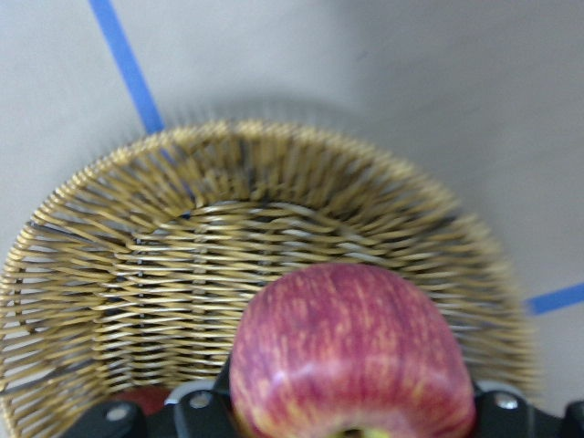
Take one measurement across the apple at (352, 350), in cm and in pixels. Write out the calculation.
Physical size ≈ 6.1 cm
Endpoints: (233, 350), (460, 350)
Size in the image = 460 − 233 = 227 px
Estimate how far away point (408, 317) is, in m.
0.111
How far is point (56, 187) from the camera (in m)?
0.229
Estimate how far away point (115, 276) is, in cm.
22.6
